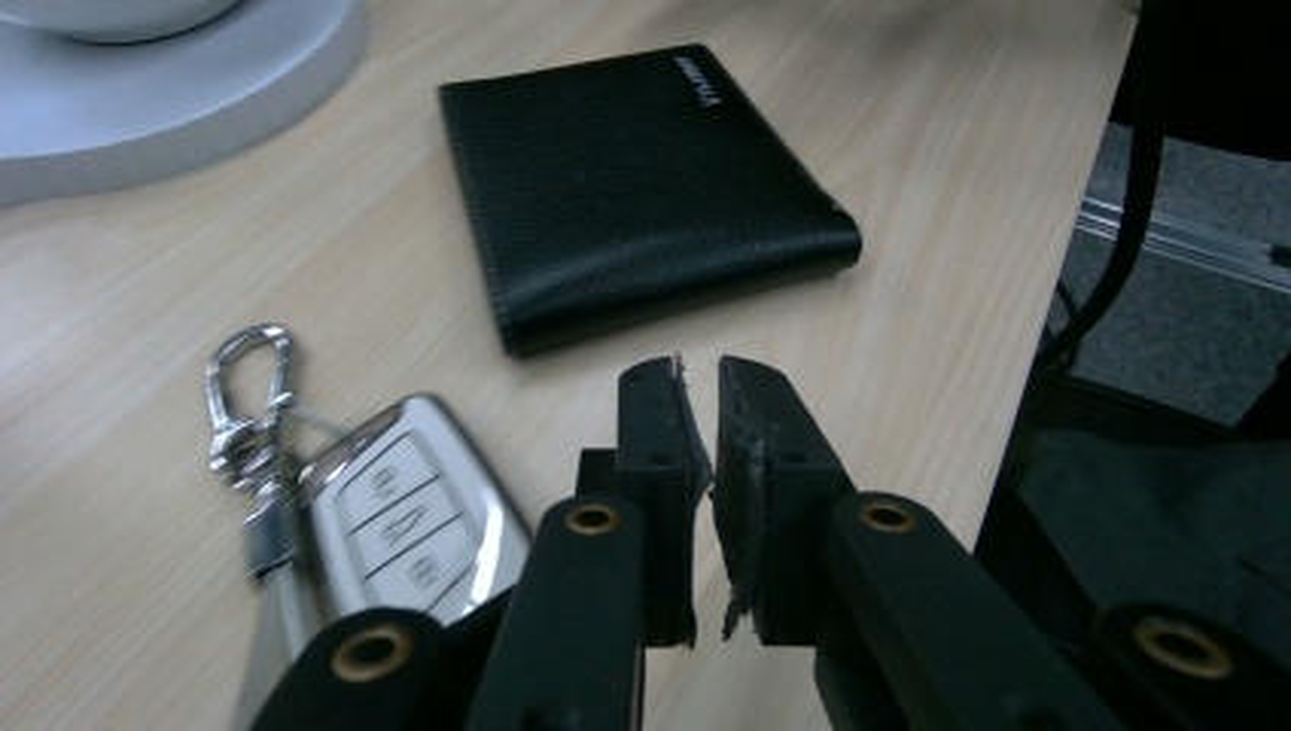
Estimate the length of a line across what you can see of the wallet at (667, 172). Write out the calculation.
Physical size ≈ 9.7 cm
Edges: (469, 225), (781, 142)
Apparent size = √((781 - 469)² + (225 - 142)²) = 323 px
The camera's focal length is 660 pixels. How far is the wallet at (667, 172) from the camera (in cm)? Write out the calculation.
Distance from the camera = focal length · physical size / apparent size = 660 · 9.7 / 323 = 19.8 cm
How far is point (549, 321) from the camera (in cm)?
16.1
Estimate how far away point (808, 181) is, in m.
0.191
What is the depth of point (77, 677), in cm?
12.5
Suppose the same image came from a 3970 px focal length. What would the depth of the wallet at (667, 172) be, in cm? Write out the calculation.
Distance from the camera = focal length · physical size / apparent size = 3970 · 9.7 / 323 = 119.2 cm
